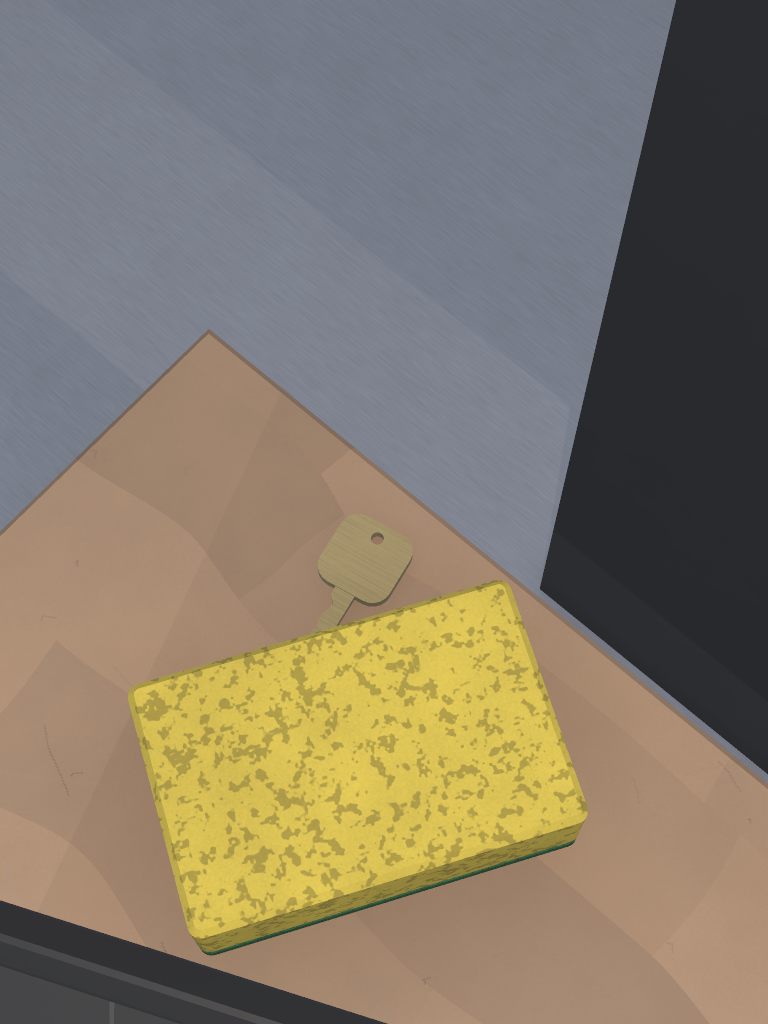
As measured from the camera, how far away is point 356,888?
0.49 metres

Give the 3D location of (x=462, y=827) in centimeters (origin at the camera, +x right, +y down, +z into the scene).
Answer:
(2.2, 8.7, 49.7)

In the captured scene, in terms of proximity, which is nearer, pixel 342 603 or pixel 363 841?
pixel 363 841

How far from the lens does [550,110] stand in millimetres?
1695

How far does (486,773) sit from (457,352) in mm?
1120

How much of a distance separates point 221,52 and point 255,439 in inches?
47.96

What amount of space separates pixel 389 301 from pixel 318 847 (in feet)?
3.81

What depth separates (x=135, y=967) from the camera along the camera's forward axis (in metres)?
0.33

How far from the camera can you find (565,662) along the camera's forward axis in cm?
55.2

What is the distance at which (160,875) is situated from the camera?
0.53m

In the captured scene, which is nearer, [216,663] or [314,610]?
[216,663]

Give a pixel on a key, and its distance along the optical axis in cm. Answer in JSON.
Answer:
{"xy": [361, 566], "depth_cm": 56.0}

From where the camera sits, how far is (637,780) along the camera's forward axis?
21.19 inches

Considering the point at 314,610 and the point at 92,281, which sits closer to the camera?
the point at 314,610

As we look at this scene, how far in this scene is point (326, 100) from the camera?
5.576ft

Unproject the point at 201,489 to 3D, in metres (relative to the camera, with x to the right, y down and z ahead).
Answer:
(-0.058, -0.007, 0.573)

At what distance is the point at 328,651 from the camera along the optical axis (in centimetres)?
51.6

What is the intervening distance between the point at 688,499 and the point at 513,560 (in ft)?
1.22
